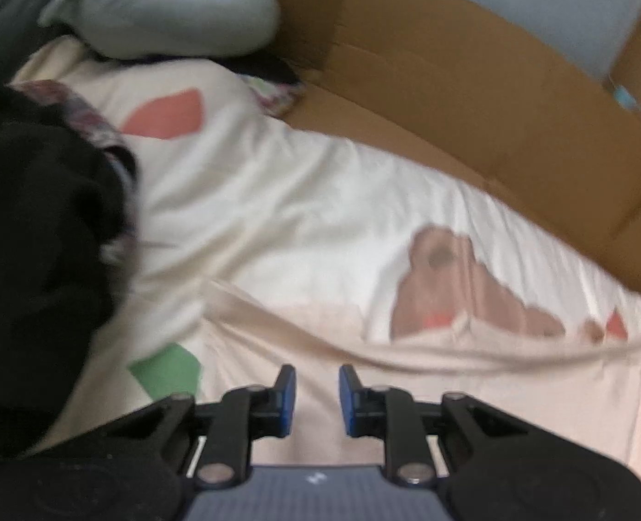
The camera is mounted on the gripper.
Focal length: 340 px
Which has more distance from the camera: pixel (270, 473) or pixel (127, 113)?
Pixel (127, 113)
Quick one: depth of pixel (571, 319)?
Roughly 30.3 cm
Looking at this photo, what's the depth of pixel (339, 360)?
Roughly 22.4 cm
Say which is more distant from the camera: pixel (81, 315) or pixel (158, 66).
Pixel (158, 66)
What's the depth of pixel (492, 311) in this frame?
Roughly 27.8 cm
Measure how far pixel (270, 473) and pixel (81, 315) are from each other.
Roughly 14.5 cm
